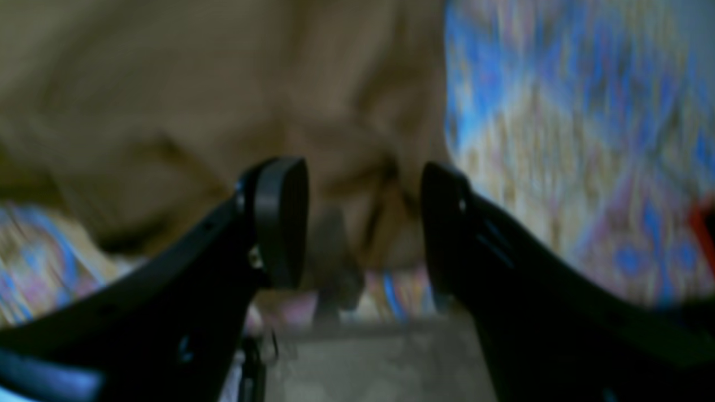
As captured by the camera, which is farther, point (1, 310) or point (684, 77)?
point (684, 77)

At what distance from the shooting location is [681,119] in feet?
0.67

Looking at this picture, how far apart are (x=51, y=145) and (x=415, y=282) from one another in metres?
0.21

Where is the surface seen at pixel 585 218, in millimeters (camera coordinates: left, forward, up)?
(-138, 185, -11)

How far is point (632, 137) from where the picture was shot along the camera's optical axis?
0.653ft

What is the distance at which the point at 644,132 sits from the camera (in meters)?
0.20

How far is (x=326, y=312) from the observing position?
0.17m

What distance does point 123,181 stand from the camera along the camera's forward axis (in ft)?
0.55

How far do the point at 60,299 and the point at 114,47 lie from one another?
0.478 ft

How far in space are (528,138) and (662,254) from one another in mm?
104

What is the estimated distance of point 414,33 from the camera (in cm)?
20.0

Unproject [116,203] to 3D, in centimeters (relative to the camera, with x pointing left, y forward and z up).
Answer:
(12.9, 16.5, -0.2)

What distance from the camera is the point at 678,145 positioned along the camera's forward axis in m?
0.20

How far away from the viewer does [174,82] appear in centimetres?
18.2

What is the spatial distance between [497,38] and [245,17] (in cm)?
16.6

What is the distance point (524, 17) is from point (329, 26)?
137 millimetres

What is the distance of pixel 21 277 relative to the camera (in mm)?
158

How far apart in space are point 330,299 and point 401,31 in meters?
0.17

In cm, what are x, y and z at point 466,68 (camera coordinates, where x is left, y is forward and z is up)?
(-7.2, 20.3, 8.7)
